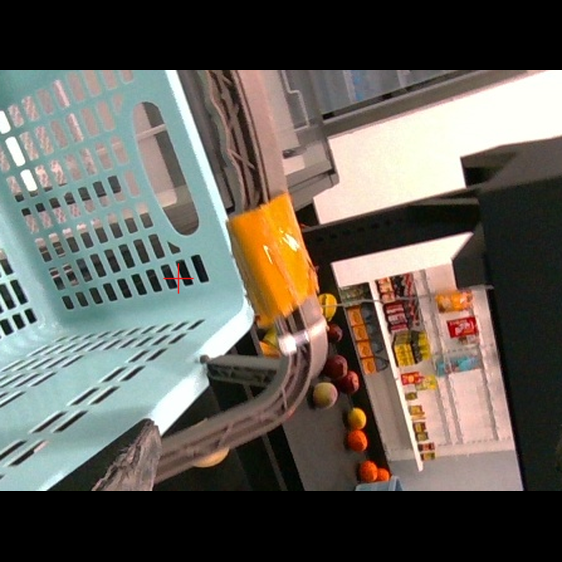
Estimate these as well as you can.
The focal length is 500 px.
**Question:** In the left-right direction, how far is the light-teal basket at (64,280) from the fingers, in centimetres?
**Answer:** left by 23.0 cm

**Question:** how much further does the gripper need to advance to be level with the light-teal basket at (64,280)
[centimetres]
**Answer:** 33.3 cm

